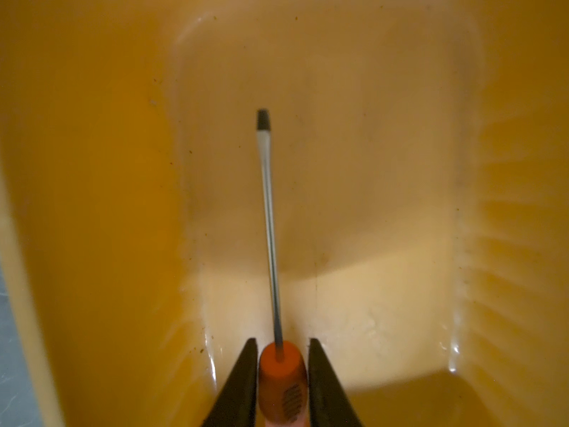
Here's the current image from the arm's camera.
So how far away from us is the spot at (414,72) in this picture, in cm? Roughly 11.1 cm
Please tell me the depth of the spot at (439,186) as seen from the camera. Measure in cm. Roughly 12.1 cm
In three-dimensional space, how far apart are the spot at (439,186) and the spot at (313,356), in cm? Roughly 9.6 cm
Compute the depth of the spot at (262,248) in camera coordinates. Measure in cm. Roughly 12.0 cm
